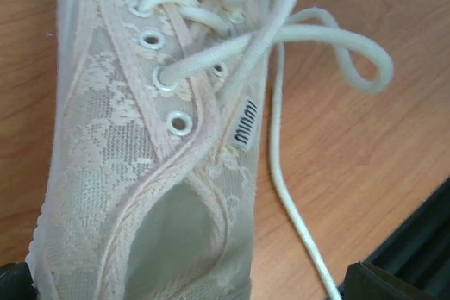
In terms of the image's left and right, which way does the small pale tag go to reach the shoe?
Left
Will moving the gripper forward by 20mm overshoot the small pale tag at the fingertips? Yes or no?
No
